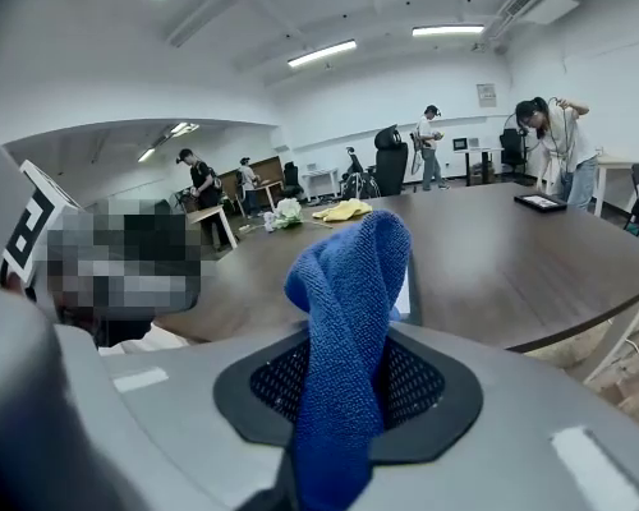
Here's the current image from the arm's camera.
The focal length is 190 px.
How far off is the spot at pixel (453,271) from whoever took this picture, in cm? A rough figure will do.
30
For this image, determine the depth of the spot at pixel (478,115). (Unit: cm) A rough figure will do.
259
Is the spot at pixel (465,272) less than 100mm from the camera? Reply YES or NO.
NO
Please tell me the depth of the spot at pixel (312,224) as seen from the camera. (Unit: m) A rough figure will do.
0.74
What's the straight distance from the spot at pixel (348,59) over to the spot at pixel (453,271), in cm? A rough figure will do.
486
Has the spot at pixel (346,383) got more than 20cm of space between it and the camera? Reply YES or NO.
NO
